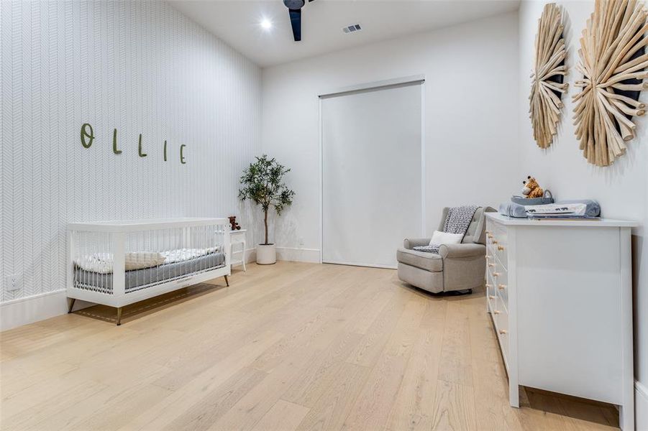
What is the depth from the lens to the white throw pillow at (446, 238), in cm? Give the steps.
Opposite edges: (431, 237), (461, 241)
Actual size across the line of sight ~ 33.4 cm
Size in the image = sqrt((461 - 431)**2 + (241 - 237)**2) = 30 px
Focal length ~ 300 px
Distance from the camera = focal length * actual size / size in the image = 300 * 33.4 / 30 = 334.0 cm
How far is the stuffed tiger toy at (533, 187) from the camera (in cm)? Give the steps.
Opposite edges: (530, 175), (530, 198)
Actual size across the line of sight ~ 17.1 cm
Size in the image = 198 - 175 = 23 px
Distance from the camera = focal length * actual size / size in the image = 300 * 17.1 / 23 = 223.0 cm
